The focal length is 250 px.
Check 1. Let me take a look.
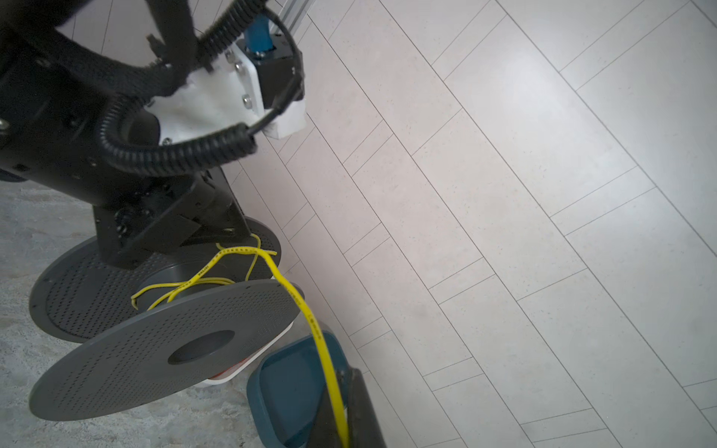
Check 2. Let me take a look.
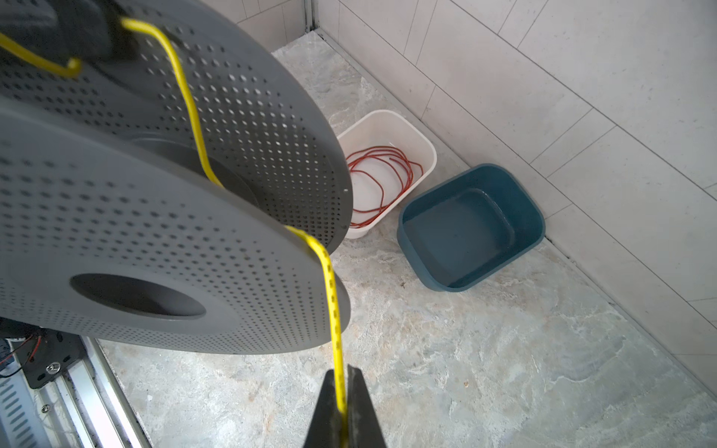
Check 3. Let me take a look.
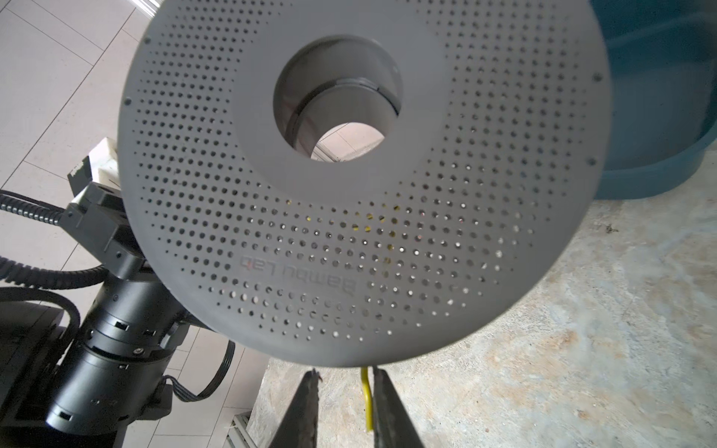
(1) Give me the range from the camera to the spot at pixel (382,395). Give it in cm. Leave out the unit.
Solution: 7.5
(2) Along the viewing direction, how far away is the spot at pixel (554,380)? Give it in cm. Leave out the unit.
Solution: 24.6
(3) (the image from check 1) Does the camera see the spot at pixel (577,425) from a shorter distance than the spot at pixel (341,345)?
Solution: yes
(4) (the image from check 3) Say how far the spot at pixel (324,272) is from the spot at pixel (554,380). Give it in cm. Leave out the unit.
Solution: 28.9
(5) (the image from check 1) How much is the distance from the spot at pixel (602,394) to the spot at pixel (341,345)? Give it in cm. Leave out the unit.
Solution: 53.1
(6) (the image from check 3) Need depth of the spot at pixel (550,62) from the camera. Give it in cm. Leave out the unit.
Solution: 9.2
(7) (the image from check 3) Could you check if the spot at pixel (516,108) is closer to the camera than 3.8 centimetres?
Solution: no
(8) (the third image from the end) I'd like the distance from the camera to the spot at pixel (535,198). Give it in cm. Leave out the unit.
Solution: 44.0
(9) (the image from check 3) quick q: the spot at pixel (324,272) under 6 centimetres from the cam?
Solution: no
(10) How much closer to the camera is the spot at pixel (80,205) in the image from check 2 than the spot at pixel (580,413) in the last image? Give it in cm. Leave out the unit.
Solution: 16.1
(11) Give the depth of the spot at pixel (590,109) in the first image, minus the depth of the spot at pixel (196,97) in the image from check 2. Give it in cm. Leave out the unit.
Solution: 28.4
